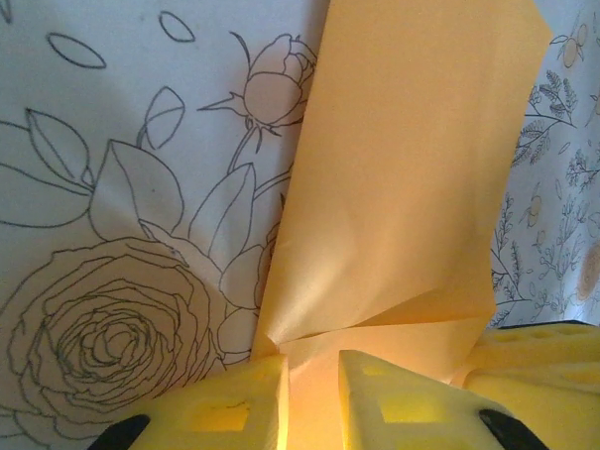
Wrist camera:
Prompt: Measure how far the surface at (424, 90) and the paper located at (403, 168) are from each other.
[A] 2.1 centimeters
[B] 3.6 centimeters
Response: [A]

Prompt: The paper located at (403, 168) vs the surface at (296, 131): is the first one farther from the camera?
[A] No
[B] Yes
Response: [B]

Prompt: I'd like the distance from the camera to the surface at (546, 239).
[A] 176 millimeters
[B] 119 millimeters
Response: [A]

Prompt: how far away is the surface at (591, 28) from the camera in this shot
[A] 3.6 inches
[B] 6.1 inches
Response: [B]

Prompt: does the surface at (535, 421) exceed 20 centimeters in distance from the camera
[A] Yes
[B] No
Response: [B]

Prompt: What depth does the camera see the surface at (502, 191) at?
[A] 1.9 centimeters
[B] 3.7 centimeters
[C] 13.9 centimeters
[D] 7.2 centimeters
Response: [C]

